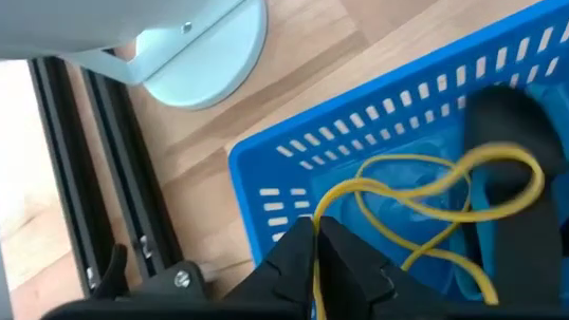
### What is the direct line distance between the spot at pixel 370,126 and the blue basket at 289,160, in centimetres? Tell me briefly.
About 4.1 centimetres, straight-line.

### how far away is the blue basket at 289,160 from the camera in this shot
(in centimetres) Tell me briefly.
16.5 centimetres from the camera.

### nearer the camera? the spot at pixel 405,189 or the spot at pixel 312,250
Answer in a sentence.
The spot at pixel 312,250 is nearer the lens.

